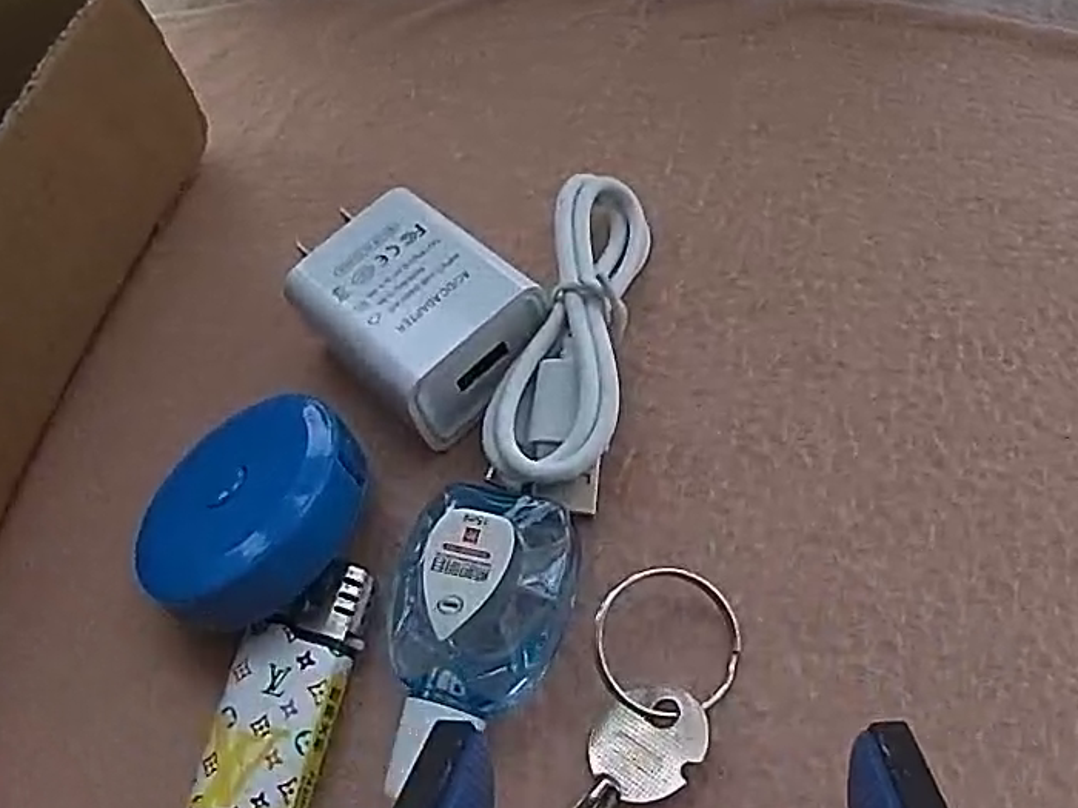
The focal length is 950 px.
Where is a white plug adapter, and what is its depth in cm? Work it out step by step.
Position in the image: (410, 294)
Opposite edges: (356, 375), (482, 244)
Span in pixels = √((482 - 356)² + (375 - 244)²) = 182 px
True span ≈ 3.5 cm
Depth = focal length × true span / span in pixels = 950 × 3.5 / 182 = 18.3 cm
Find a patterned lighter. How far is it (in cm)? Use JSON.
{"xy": [290, 670], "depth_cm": 15.4}
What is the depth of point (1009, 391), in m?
0.18
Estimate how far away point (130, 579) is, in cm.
17.8
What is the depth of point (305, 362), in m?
0.20
